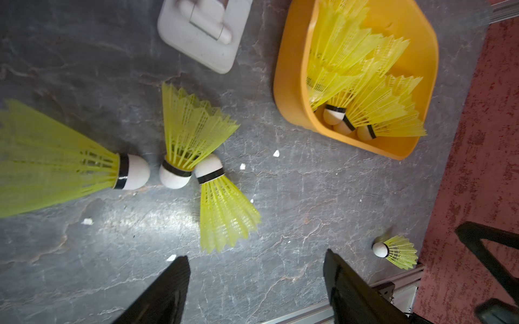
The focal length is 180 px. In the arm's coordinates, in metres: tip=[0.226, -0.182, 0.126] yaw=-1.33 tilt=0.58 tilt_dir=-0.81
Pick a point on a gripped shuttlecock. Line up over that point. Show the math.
Gripped shuttlecock: pixel (56, 166)
Where the gripper would land: (212, 205)
Offset right in the image ≈ -0.091 m
Offset up in the image ≈ 0.045 m
Image right, in the arm's axes = (cos(yaw), sin(yaw)) = (cos(-1.33), sin(-1.33)) = (0.238, -0.971)
Image up, in the arm's axes = (-sin(yaw), cos(yaw)) = (0.971, 0.238)
Move = offset right × image right + offset up × image up = -0.091 × (0.238, -0.971) + 0.045 × (0.971, 0.238) = (0.022, 0.099) m
Goal = tip + move = (0.226, -0.182) + (0.022, 0.099) = (0.248, -0.083) m
Distance to move = √(0.022² + 0.099²) = 0.101 m
Lined up to begin with (within 0.02 m)? 0.101 ≥ 0.02, so no
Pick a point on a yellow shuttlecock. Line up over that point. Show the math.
Yellow shuttlecock: pixel (397, 250)
Where the gripper would land: (212, 205)
Offset right in the image ≈ 0.384 m
Offset up in the image ≈ -0.180 m
Image right, in the arm's axes = (cos(yaw), sin(yaw)) = (cos(-1.33), sin(-1.33)) = (0.238, -0.971)
Image up, in the arm's axes = (-sin(yaw), cos(yaw)) = (0.971, 0.238)
Move = offset right × image right + offset up × image up = 0.384 × (0.238, -0.971) + (-0.180) × (0.971, 0.238) = (-0.083, -0.416) m
Goal = tip + move = (0.226, -0.182) + (-0.083, -0.416) = (0.143, -0.598) m
Distance to move = √((-0.083)² + (-0.416)²) = 0.424 m
Lined up to begin with (within 0.02 m)? 0.424 ≥ 0.02, so no
